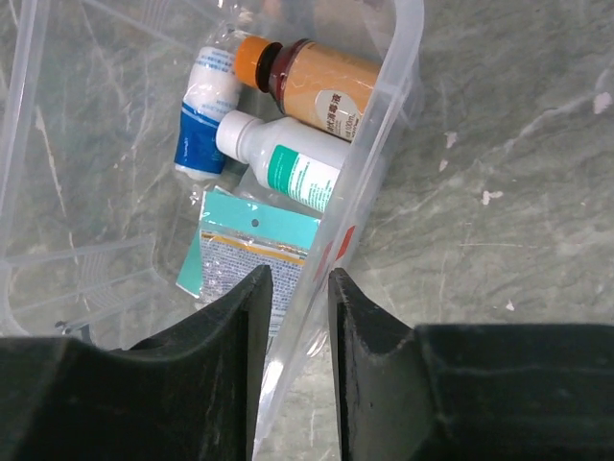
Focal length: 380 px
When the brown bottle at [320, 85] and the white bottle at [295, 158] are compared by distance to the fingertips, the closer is the white bottle.
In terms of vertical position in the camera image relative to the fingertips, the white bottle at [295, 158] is further up.
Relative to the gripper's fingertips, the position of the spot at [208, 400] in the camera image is lower.
